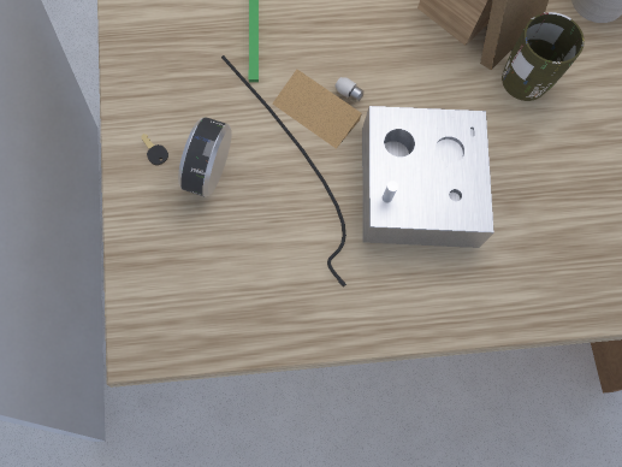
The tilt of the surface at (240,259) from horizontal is 0 degrees.
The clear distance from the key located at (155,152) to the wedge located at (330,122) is 5.5in.
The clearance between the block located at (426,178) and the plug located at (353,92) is 1.2in.
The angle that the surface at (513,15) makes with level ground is 79 degrees.
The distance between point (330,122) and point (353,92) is 1.8in.
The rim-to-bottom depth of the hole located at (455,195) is 0.4in.
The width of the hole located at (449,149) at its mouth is 1.3in.
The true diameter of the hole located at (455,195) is 0.6in.
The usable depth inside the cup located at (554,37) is 3.7in.
